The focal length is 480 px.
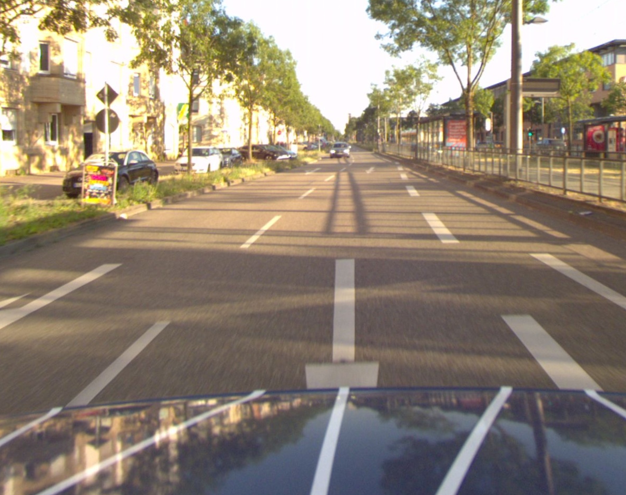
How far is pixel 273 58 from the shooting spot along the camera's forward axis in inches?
1240

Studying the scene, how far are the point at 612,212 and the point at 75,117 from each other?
1053 inches

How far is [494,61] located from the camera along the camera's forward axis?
19.2 metres

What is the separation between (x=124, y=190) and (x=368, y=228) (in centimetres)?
850

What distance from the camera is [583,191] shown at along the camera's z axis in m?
11.3

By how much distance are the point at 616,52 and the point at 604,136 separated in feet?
122

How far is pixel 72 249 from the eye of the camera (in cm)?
834

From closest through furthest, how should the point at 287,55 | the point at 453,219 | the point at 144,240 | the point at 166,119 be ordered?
the point at 144,240
the point at 453,219
the point at 287,55
the point at 166,119

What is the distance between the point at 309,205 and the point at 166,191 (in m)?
5.25

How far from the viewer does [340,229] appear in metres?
9.13

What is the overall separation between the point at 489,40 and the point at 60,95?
71.4 feet

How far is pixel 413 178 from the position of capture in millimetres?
19422

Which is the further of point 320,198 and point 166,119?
point 166,119

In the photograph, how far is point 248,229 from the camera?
949 cm

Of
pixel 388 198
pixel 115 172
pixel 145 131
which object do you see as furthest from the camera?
pixel 145 131

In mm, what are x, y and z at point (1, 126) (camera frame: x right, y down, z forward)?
(-14006, -5547, 22006)

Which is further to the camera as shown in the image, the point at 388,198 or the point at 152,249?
the point at 388,198

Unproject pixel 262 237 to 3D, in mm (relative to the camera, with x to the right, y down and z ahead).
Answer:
(-857, -212, 8691)

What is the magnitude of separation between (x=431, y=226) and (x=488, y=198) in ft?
15.1

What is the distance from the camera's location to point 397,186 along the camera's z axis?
16765 mm

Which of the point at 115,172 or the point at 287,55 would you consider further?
the point at 287,55

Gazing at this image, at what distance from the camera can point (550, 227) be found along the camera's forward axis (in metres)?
8.66

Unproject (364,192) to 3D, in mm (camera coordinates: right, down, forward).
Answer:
(1636, -1728, 14983)
